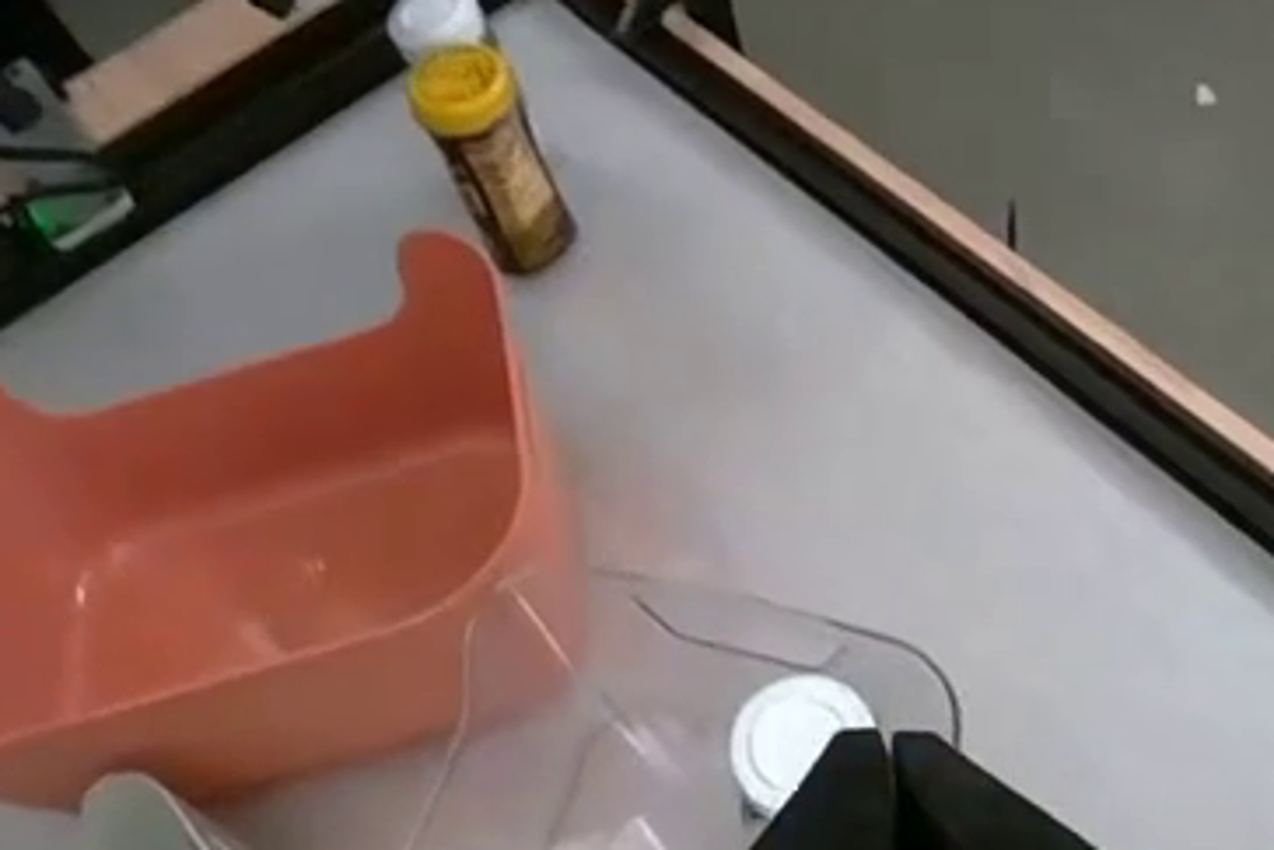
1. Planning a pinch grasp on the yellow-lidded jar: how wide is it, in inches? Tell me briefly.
I'd put it at 1.6 inches.
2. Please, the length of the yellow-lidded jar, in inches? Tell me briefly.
close to 4.4 inches
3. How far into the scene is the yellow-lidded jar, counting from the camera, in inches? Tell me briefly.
The yellow-lidded jar sits about 19.9 inches away.
